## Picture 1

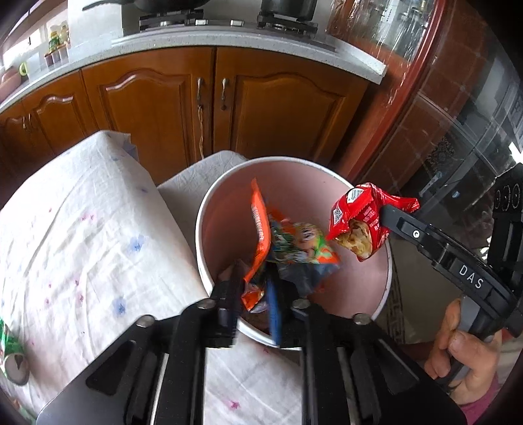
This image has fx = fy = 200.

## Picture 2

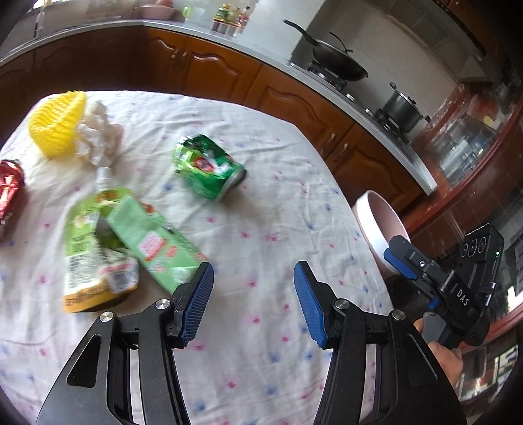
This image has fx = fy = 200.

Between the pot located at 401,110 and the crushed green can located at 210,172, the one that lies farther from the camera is the pot.
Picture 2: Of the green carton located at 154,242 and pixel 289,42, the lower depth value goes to the green carton located at 154,242.
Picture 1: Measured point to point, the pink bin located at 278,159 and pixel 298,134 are 482 millimetres apart.
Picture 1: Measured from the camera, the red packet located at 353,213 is 134 millimetres away.
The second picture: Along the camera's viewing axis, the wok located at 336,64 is 701 millimetres out.
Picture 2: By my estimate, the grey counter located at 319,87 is 644 millimetres from the camera.
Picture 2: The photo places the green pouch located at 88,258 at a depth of 119 millimetres.
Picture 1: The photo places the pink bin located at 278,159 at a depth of 223 millimetres.
